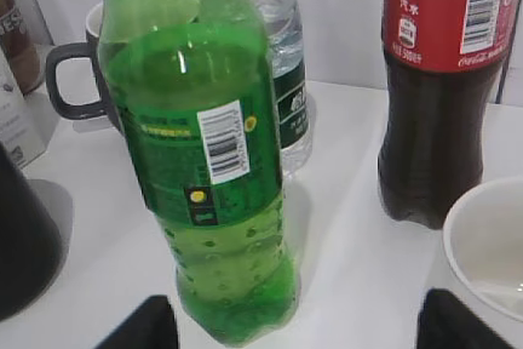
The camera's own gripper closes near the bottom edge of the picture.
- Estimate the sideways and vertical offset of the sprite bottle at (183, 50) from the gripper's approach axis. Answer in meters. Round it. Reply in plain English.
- To line the gripper up with the sprite bottle at (183, 50) in its own frame, it should move 0.04 m left and 0.04 m up.
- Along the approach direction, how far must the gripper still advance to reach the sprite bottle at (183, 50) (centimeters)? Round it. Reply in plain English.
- Along the gripper's pointing direction, the sprite bottle at (183, 50) lies ahead of the fingertips by 10 cm.
